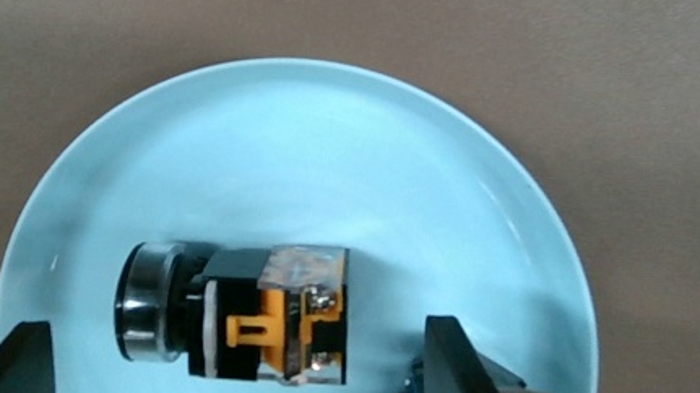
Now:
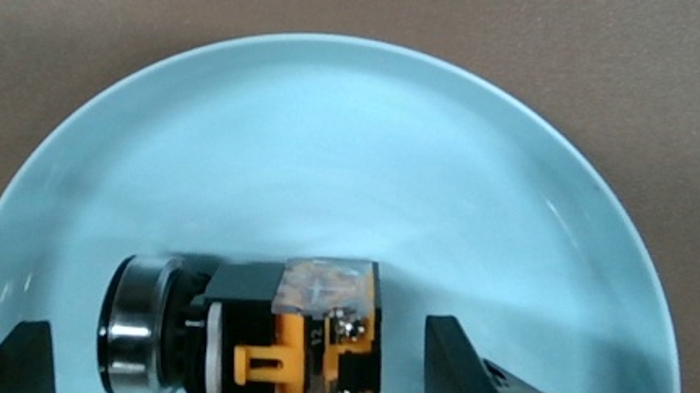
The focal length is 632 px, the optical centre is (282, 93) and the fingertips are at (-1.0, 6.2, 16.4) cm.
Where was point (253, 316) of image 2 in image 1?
[242, 291]
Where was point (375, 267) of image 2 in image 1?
[347, 252]
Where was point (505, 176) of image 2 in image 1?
[459, 178]
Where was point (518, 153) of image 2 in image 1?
[470, 160]
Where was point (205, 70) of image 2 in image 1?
[204, 87]
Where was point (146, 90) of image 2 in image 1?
[154, 104]
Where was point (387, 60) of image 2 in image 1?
[357, 81]
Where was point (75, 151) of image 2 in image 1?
[93, 157]
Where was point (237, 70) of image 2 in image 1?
[232, 87]
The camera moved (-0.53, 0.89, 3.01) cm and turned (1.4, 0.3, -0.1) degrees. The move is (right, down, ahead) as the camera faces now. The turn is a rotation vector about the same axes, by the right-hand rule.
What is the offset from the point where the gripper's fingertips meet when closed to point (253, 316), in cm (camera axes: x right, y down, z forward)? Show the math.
Same point in image 1: (242, 291)
Lens distortion: small
Corrected for the turn = (242, 291) rotated by (-1.4, -0.3, 0.1) degrees = (238, 308)
Shift in x = 238 − 253 = -15 px
Pixels from centre = 238 − 282 = -44 px
Depth = (focal length × move right − pixels from centre × move ahead) ÷ shift = (632 × (-0.53) − (-44) × 3.01) ÷ (-15) = (-334.96 − (-132.44)) ÷ (-15) = -202.52 ÷ (-15) = 13.5 cm
Right of the camera = (x − centre x) × depth ÷ focal length = (253 − 282) × 13.5 ÷ 632 = -0.6 cm
Down from the camera = (y − centre y) × depth ÷ focal length = (316 − 93) × 13.5 ÷ 632 = 4.8 cm
Offset = (right, down, depth) − fingertips = (-0.6, 4.8, 13.5) − (-1.0, 6.2, 16.4) = (0.4, -1.4, -2.9) cm
Between the fingers? maybe
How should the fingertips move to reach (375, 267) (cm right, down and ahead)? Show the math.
Same point in image 1: (347, 252)
Lens distortion: small
Corrected for the turn = (347, 252) rotated by (-1.4, -0.3, 0.1) degrees = (344, 269)
Shift in x = 344 − 375 = -31 px
Pixels from centre = 344 − 282 = 62 px
Depth = (focal length × move right − pixels from centre × move ahead) ÷ shift = (632 × (-0.53) − 62 × 3.01) ÷ (-31) = (-334.96 − 186.62) ÷ (-31) = -521.58 ÷ (-31) = 16.8 cm
Right of the camera = (x − centre x) × depth ÷ focal length = (375 − 282) × 16.8 ÷ 632 = 2.5 cm
Down from the camera = (y − centre y) × depth ÷ focal length = (267 − 93) × 16.8 ÷ 632 = 4.6 cm
Offset = (right, down, depth) − fingertips = (2.5, 4.6, 16.8) − (-1.0, 6.2, 16.4) = (3.5, -1.6, 0.4) cm
Between the fingers? maybe
